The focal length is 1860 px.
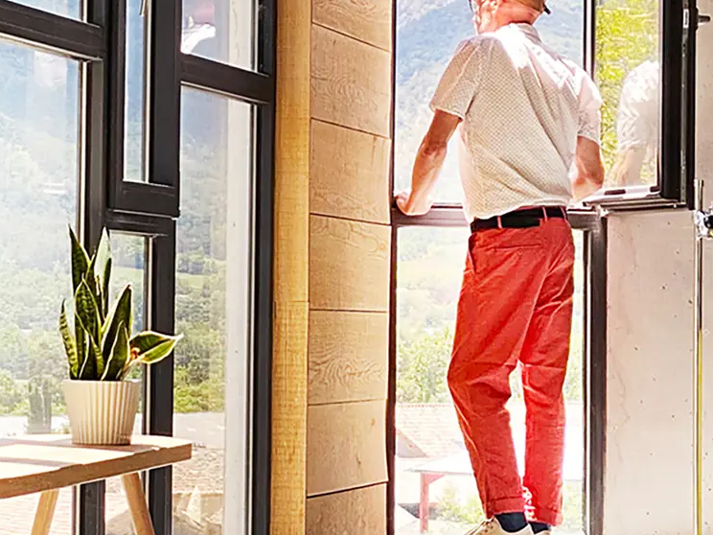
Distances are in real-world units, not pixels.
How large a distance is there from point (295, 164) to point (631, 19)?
4.78 feet

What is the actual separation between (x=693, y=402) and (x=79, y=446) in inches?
126

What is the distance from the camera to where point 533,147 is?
576 cm

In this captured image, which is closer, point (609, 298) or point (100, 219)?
point (100, 219)

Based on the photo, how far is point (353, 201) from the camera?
229 inches

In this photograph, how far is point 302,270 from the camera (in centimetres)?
545

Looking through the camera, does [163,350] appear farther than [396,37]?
No

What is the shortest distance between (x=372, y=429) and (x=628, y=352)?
0.93 metres

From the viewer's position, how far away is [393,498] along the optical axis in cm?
633

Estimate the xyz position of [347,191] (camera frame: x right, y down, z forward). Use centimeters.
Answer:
(-3, -24, 578)

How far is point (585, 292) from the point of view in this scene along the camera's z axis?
20.8ft

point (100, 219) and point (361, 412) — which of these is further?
point (361, 412)

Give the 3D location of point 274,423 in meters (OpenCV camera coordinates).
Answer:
(-0.24, 0.45, 5.45)

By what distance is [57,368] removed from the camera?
164 inches

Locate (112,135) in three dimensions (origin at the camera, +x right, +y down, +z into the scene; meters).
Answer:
(-0.58, -0.31, 4.42)

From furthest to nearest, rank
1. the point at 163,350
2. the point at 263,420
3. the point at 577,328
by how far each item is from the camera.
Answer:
the point at 577,328 → the point at 263,420 → the point at 163,350

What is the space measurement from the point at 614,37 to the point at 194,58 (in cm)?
186

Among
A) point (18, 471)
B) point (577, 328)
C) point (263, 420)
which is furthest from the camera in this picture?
point (577, 328)

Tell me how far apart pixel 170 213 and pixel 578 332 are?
204 cm

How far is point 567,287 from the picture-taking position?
5862 mm

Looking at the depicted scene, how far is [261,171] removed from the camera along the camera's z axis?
5.42m

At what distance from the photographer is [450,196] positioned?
248 inches

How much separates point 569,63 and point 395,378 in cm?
122
